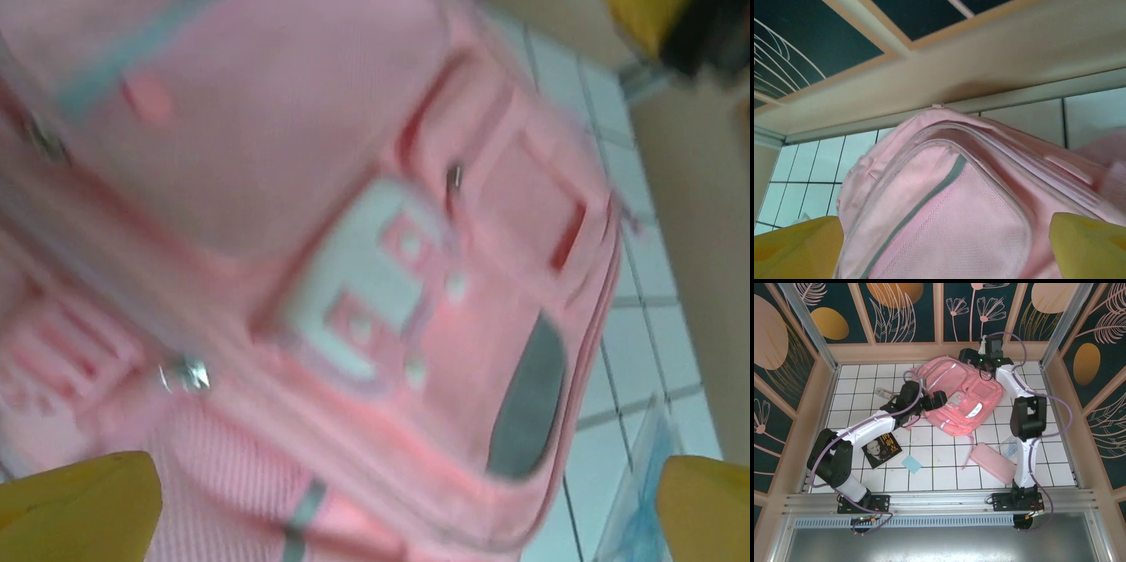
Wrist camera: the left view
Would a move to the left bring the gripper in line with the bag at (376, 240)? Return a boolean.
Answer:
true
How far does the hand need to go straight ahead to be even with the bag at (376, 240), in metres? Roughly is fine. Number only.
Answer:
0.15
